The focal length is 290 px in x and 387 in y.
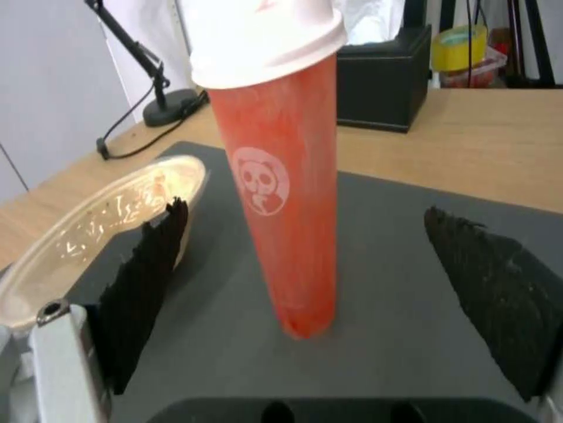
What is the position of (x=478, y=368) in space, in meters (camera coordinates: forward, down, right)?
(0.203, 0.086, 0.142)

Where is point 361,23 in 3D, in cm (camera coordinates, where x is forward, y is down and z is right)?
(45.1, -22.3, 12.8)

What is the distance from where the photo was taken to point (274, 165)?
16.0 centimetres

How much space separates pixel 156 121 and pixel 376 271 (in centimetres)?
61.4

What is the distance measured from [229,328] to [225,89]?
0.186 metres

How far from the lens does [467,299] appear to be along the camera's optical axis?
98 mm

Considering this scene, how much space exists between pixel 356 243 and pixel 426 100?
0.313 metres

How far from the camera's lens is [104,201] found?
1.120ft

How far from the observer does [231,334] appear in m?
0.269

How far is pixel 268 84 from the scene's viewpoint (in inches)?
5.50

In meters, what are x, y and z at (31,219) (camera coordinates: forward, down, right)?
(0.522, 0.012, -0.462)

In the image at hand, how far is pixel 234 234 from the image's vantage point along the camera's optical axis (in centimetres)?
36.3

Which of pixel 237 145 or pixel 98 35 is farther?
pixel 98 35

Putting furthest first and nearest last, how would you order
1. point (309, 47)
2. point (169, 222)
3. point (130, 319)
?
point (309, 47)
point (169, 222)
point (130, 319)

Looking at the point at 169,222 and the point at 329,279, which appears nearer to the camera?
the point at 169,222

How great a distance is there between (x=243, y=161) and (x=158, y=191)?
0.241 meters

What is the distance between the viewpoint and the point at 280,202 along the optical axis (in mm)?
173

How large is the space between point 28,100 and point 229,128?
1.041 m

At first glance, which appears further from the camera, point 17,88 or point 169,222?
point 17,88

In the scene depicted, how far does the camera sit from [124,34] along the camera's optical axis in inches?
27.22

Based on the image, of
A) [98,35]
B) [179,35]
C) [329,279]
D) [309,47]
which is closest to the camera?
[309,47]

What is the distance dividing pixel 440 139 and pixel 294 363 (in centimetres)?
32.8

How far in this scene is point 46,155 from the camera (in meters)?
0.913
